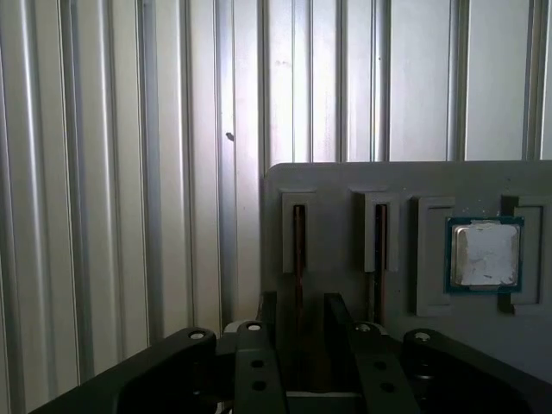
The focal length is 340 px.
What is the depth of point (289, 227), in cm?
15.4
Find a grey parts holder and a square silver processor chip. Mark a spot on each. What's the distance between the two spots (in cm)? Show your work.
Grey parts holder: at (509, 327), depth ≈ 17.2 cm
Square silver processor chip: at (486, 245), depth ≈ 15.8 cm
Difference in the image plane ≈ 4.8 cm
Depth difference = 17.2 − 15.8 = 1.4 cm
Straight-line distance = √(difference in the image plane² + depth difference²) = √(4.8² + 1.4²) = 5.0 cm
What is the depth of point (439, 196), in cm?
16.3
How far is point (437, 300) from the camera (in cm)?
16.4
